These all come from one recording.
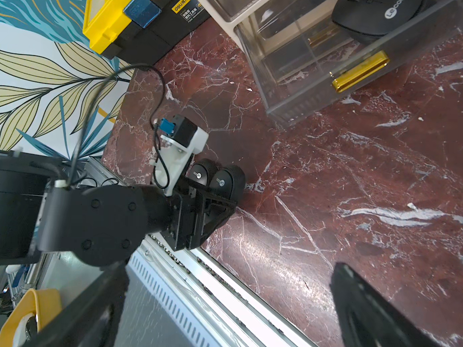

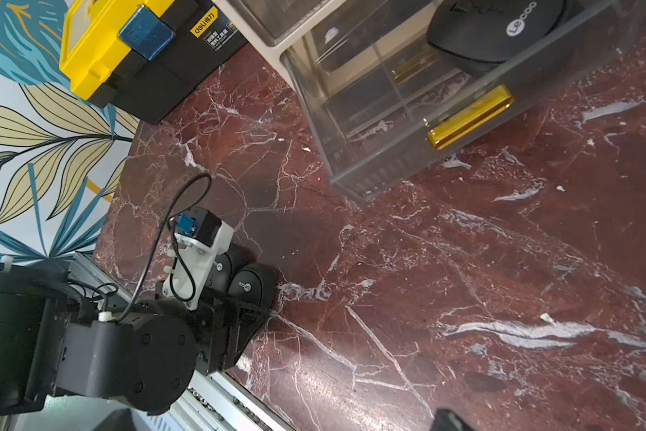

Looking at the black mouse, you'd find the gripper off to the left in this shot.
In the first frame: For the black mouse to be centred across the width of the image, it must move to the left.
